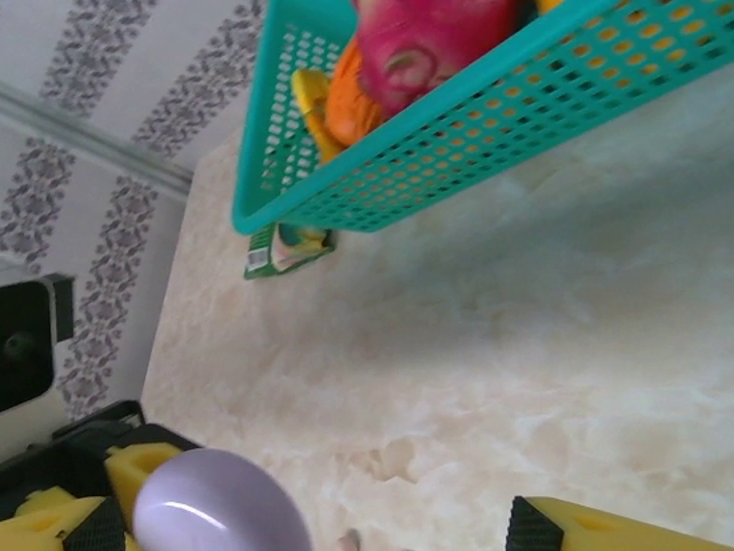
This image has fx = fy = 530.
Seen in this image, does the lilac charging case at column 214, row 519 lie left or right of the gripper?
Left.
With respect to the picture, does the green packet head down or up to reach the lilac charging case at column 214, row 519?
Down.
with the green packet stationary, does the gripper need to move left to line up with it? (Y/N)
Y.
Which is it for the green packet to reach the lilac charging case at column 214, row 519: farther from the camera, or closer to it?
Closer.
